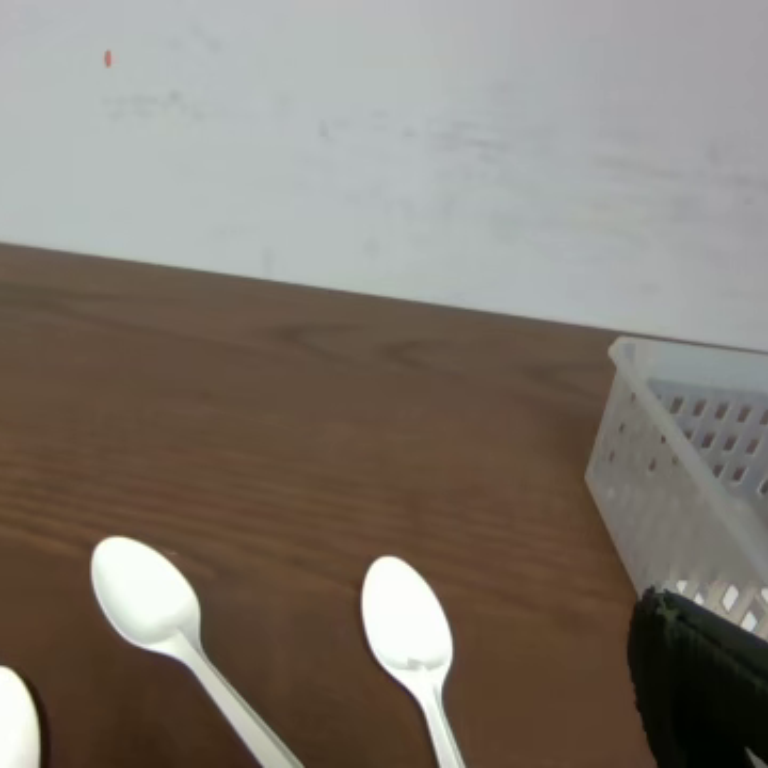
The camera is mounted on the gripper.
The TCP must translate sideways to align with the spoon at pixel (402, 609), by 0.05 m right.
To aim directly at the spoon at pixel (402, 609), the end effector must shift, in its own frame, down.
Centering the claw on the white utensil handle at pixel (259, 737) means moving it 0.01 m left and 0.16 m down.
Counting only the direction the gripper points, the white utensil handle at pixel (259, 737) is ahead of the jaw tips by 0.10 m.
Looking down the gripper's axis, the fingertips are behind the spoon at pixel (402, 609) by 0.16 m.
